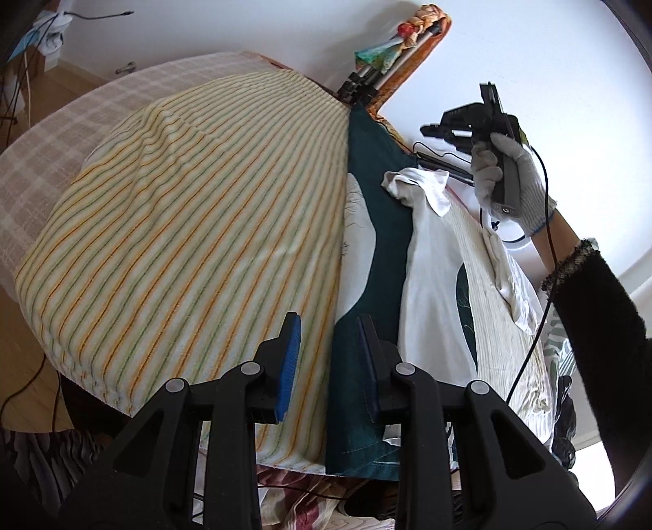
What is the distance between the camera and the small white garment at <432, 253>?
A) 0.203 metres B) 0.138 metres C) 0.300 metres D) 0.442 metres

C) 0.300 metres

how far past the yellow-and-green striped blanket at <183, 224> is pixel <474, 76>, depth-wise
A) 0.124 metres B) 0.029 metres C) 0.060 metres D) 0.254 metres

D) 0.254 metres

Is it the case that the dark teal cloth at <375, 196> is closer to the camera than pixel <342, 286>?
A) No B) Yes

A) No

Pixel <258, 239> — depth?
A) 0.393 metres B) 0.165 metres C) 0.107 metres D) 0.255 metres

B) 0.165 metres

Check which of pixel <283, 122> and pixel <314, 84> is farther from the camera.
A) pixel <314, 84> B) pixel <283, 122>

A) pixel <314, 84>

